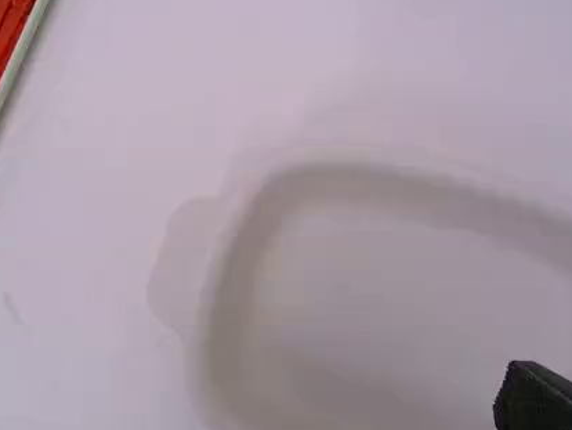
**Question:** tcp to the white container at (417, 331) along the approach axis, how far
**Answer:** Around 13.6 cm to go.

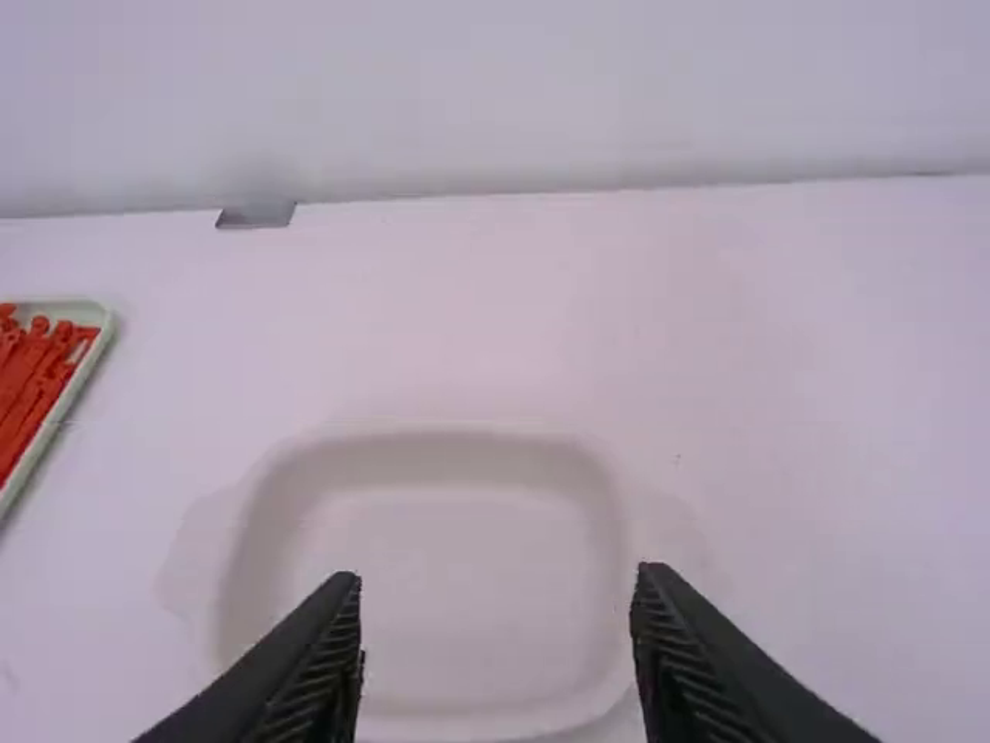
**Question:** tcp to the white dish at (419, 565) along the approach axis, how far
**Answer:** Around 16.6 cm to go.

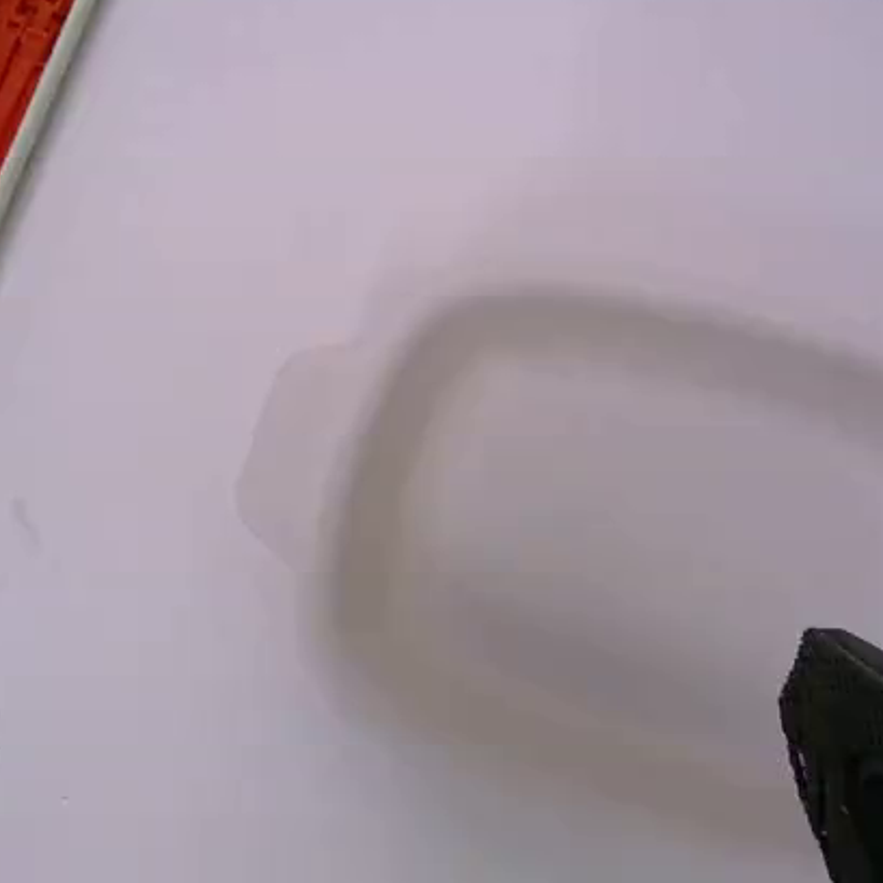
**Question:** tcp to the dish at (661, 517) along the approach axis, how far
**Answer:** Around 14.6 cm to go.

